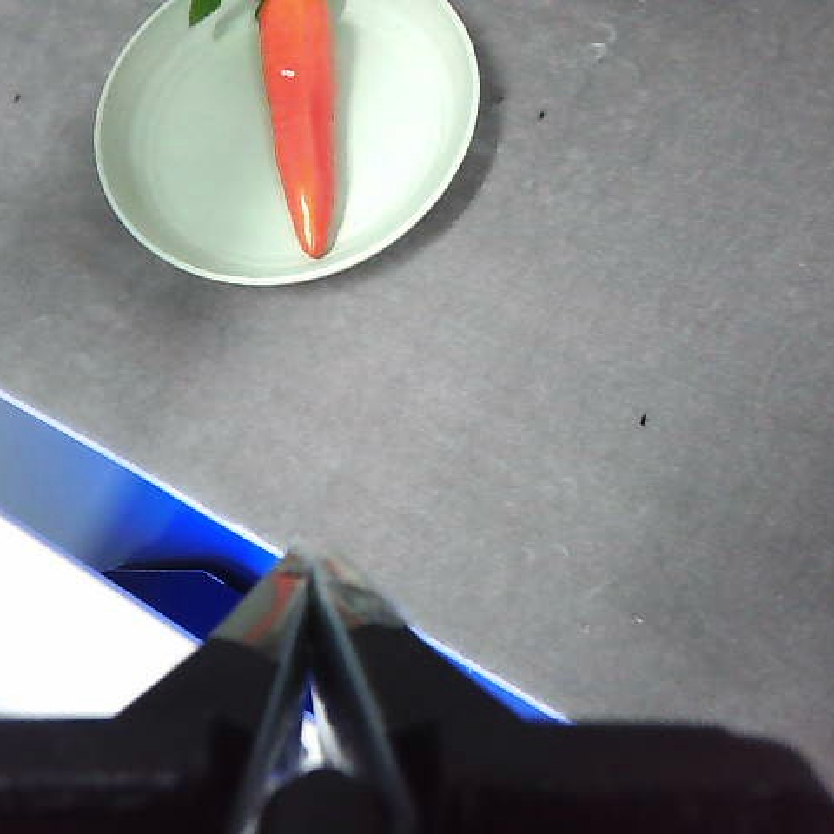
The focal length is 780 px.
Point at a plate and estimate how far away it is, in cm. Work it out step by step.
Position in the image: (185, 160)
Endpoints: (94, 142), (468, 142)
Size in the image = 468 - 94 = 374 px
Physical size ≈ 19.1 cm
Depth = focal length * physical size / size in the image = 780 * 19.1 / 374 = 39.8 cm
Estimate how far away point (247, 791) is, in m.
0.074
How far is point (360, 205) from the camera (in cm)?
39.1
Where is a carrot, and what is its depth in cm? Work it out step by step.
Position in the image: (296, 26)
Endpoints: (273, 130), (331, 125)
Size in the image = sqrt((331 - 273)^2 + (130 - 125)^2) = 58 px
Physical size ≈ 2.9 cm
Depth = focal length * physical size / size in the image = 780 * 2.9 / 58 = 39.0 cm
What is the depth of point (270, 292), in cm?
38.9
